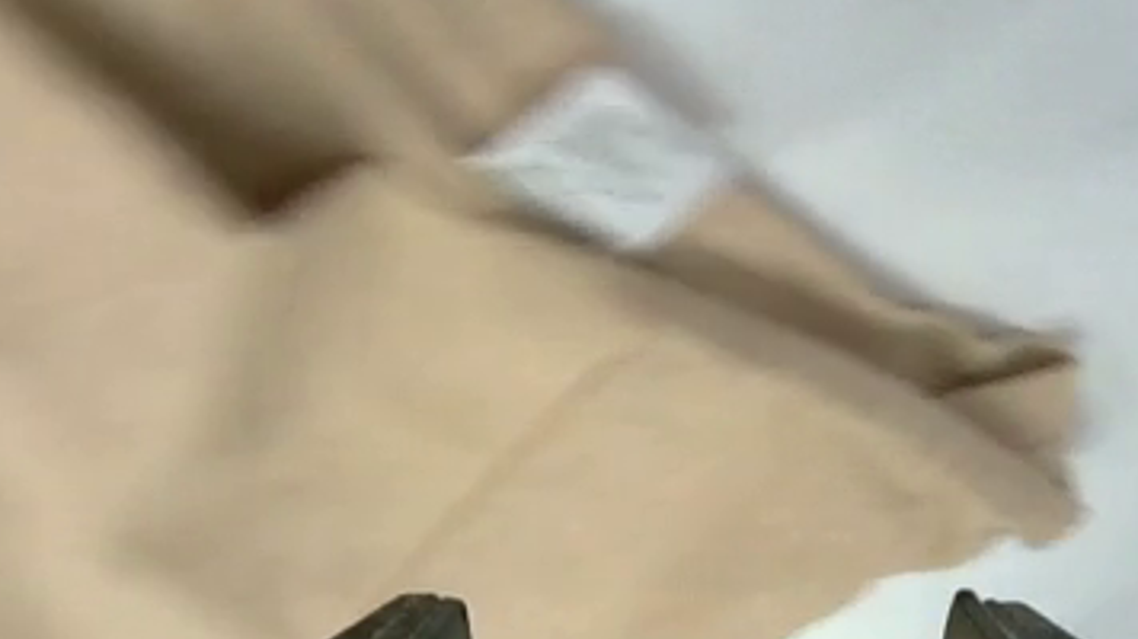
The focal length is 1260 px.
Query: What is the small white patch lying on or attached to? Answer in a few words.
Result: The tan, fabric-like material
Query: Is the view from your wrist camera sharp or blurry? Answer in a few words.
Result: Blurry, as if from motion
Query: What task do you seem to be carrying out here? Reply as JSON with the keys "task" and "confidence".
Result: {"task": "handling or folding a piece of fabric, possibly a garment", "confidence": "medium"}
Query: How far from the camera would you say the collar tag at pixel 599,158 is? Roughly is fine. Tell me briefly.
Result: Looking through the camera, the collar tag at pixel 599,158 is about 20 centimetres away.
